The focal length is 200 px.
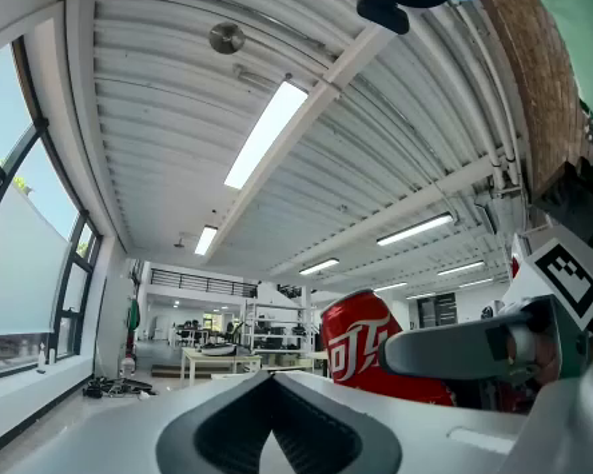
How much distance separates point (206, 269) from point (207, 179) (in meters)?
2.983

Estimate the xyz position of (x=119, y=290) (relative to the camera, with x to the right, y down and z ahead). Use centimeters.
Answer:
(-303.7, 80.9, 261.2)

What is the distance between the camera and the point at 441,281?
213.52 inches

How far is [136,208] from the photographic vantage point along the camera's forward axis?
2741 millimetres

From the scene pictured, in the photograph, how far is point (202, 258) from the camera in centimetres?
470.6

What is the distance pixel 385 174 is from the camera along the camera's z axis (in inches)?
95.53

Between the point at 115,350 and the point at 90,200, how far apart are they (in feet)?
7.927

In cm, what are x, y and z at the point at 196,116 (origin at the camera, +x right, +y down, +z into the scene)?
(-86.1, -114.2, 164.0)

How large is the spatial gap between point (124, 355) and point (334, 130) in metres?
4.664

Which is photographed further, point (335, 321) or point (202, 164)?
point (202, 164)

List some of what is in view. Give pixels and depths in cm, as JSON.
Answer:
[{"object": "can", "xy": [357, 345], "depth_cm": 13.7}]

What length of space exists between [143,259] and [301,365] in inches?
194.00

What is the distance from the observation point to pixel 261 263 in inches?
204.44

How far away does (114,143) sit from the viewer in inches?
64.66

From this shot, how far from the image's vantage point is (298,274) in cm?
546.4

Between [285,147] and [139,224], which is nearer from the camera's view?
[285,147]

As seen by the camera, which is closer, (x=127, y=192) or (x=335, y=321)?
(x=335, y=321)

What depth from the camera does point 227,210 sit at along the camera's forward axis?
3.014 m
